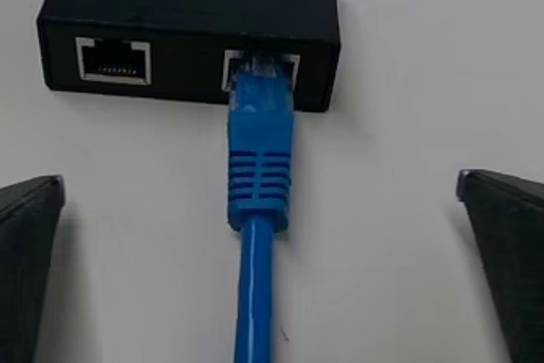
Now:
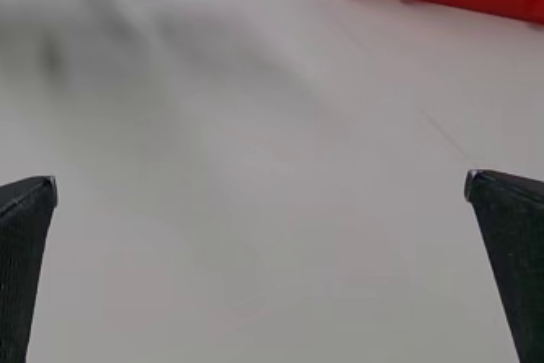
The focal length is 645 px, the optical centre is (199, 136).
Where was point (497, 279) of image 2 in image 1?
on the gripper
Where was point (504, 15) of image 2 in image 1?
out of view
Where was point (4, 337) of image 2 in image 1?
on the gripper
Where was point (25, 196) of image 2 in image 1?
on the gripper
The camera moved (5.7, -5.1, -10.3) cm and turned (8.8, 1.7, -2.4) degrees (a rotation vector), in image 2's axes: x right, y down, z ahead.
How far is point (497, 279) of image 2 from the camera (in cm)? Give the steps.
Same point in image 1: it moves with the camera, so can't triangulate
Estimated depth ≈ 9.5 cm
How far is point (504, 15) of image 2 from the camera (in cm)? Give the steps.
Same point in image 1: out of view, so can't triangulate
Estimated depth ≈ 44.4 cm
